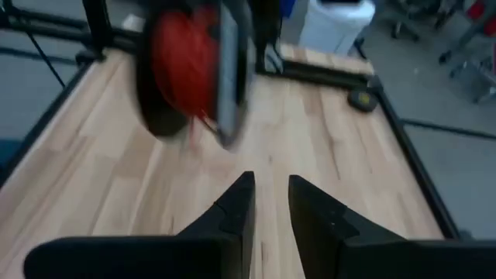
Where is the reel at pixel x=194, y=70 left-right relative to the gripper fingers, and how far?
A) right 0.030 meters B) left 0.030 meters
B)

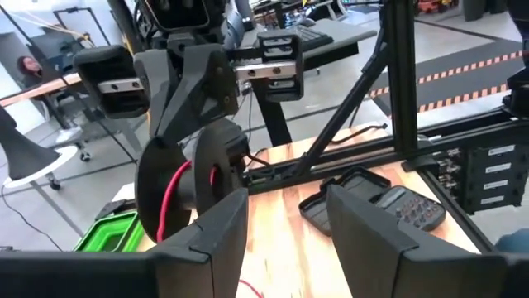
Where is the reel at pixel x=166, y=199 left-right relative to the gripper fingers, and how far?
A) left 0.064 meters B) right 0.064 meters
A)

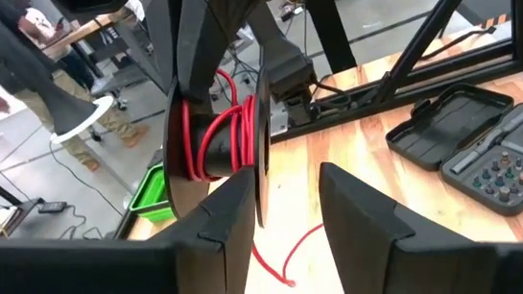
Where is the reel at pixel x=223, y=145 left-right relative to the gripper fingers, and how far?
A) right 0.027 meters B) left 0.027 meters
B)

